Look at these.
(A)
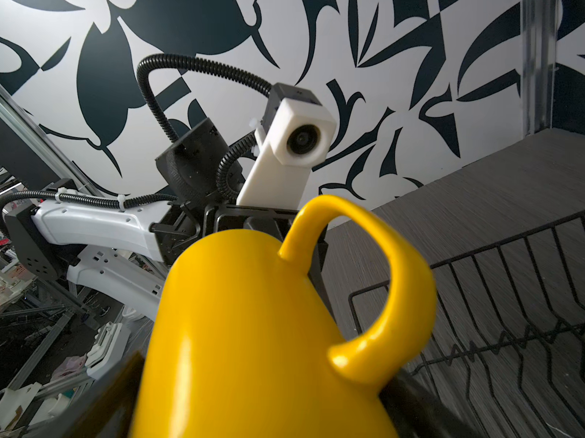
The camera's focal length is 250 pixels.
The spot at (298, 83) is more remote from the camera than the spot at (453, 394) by 221 mm.
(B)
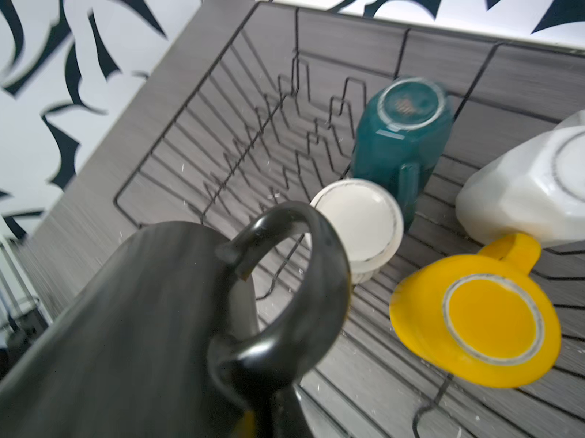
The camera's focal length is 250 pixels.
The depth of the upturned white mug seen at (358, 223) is 227 mm.
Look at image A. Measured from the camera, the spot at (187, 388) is 58 mm away.
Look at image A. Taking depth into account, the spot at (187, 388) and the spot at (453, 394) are 378 mm apart.
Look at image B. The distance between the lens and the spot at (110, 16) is 471 mm.
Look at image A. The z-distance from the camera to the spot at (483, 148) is 671 mm.
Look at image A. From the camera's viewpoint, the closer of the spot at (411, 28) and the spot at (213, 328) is the spot at (213, 328).
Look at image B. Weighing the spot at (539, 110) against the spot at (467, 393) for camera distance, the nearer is the spot at (467, 393).
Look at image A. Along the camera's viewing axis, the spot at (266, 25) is 486 mm out.
